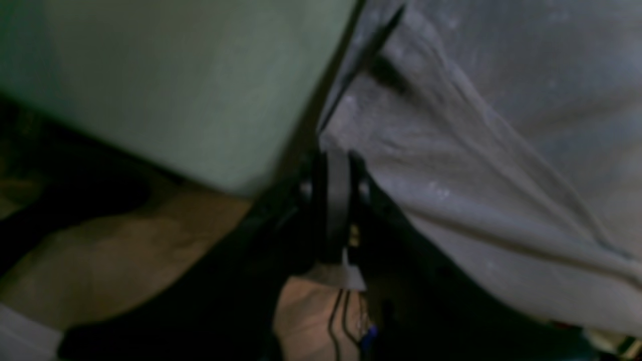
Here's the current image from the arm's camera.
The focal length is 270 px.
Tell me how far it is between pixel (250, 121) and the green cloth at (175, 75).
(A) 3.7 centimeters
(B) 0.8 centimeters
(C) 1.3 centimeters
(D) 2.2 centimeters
A
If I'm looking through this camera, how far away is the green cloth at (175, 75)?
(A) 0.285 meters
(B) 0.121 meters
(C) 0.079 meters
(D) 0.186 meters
B
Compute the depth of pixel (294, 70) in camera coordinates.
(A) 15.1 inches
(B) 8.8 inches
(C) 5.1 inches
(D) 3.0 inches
C
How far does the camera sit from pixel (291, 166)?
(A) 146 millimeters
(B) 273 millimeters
A
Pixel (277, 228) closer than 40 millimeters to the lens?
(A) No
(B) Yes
A
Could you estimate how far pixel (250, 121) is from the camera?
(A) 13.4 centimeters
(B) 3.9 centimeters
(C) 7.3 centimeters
A
